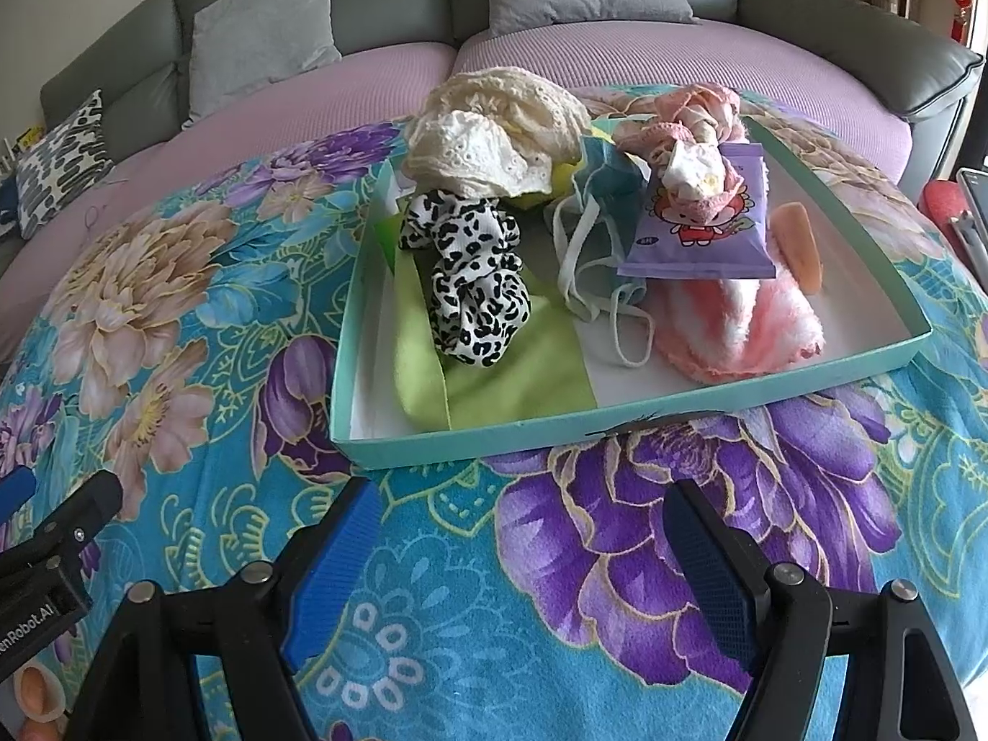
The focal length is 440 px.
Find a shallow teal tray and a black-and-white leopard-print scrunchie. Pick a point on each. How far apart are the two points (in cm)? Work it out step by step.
Shallow teal tray: at (624, 420), depth ≈ 16.8 cm
Black-and-white leopard-print scrunchie: at (470, 280), depth ≈ 17.6 cm
Offset in the image plane ≈ 8.2 cm
Depth offset = 17.6 - 16.8 = 0.8 cm
Distance = √(offset in the image plane² + depth offset²) = √(8.2² + 0.8²) = 8.2 cm
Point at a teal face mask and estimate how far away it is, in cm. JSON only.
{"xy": [599, 186], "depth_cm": 18.8}
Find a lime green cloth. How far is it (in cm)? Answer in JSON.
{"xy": [510, 379], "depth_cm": 20.2}
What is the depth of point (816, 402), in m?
0.177
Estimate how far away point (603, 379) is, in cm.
19.8
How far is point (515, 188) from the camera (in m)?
0.177
